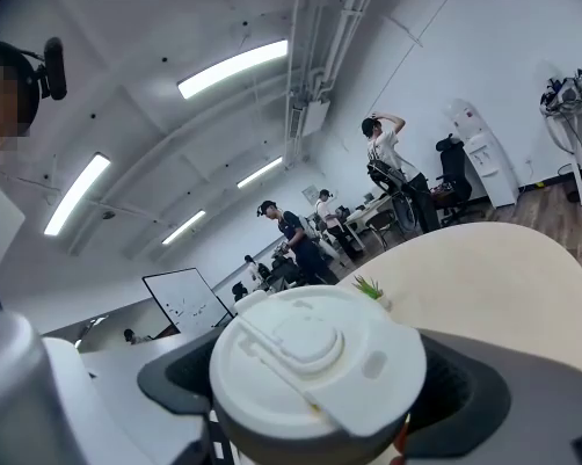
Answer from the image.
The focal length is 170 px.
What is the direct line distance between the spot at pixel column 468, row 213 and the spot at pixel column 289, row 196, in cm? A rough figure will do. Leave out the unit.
400

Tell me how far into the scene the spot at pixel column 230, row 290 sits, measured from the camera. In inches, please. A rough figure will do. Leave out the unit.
168

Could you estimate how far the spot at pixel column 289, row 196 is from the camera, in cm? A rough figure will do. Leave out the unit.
479

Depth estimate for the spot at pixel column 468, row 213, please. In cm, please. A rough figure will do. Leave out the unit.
154

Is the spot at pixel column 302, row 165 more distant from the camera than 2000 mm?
yes

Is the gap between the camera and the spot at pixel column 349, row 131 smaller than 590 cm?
yes

